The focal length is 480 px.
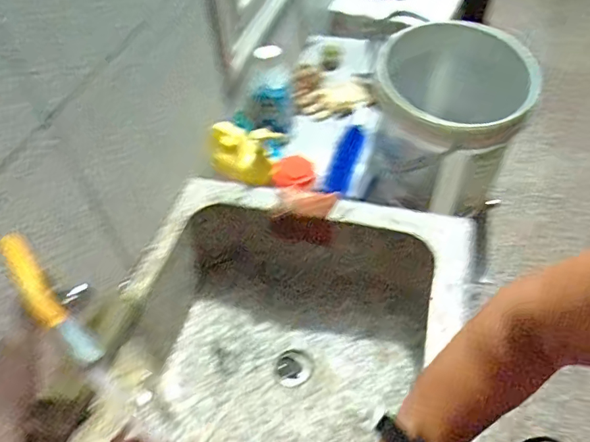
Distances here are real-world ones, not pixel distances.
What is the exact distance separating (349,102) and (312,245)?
0.55 m

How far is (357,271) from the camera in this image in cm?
89.2

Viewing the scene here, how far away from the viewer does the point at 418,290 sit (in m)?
0.88

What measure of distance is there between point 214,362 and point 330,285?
256mm

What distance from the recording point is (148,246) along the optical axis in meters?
0.82

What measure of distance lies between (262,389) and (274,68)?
27.80 inches

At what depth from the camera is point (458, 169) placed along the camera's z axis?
90.3cm

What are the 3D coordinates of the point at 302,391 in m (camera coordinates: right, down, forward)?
(0.014, 0.300, 0.841)

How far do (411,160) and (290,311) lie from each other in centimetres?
37.8

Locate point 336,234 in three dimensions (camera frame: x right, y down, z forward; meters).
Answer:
(0.074, 0.024, 0.857)

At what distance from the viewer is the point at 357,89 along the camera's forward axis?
1315mm

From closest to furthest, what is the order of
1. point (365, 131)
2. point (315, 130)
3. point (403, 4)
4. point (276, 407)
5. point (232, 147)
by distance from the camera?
point (276, 407)
point (232, 147)
point (365, 131)
point (315, 130)
point (403, 4)

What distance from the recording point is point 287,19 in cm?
125.1

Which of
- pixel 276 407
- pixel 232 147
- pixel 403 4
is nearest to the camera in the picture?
pixel 276 407

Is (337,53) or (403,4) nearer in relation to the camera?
(337,53)

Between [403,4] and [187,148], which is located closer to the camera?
[187,148]

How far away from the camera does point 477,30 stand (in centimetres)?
102.5

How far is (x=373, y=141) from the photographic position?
3.638 feet

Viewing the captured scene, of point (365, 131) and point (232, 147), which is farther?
point (365, 131)

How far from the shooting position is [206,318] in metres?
0.93

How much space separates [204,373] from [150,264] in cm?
22.1

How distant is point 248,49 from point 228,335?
0.60m

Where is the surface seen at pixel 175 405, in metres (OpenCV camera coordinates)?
(-0.195, 0.303, 0.799)
